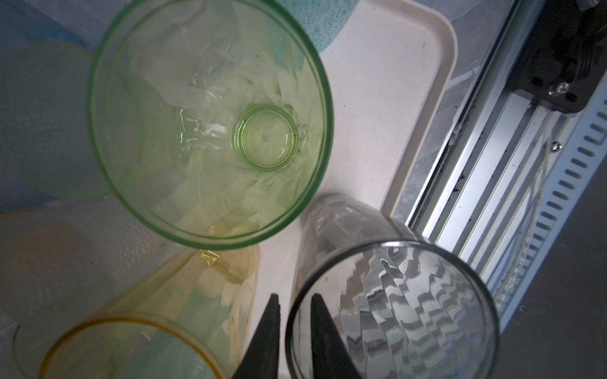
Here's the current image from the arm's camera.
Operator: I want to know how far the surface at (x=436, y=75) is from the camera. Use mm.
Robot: 196 mm from the camera.
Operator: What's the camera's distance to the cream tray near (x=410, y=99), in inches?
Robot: It's roughly 8 in from the lens.
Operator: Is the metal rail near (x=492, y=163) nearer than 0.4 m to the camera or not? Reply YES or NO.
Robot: YES
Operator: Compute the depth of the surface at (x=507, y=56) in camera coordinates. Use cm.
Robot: About 20 cm from the camera.
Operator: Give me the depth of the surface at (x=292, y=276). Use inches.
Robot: Around 9 in.
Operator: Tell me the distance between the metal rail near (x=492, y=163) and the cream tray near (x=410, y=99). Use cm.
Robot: I get 11 cm.
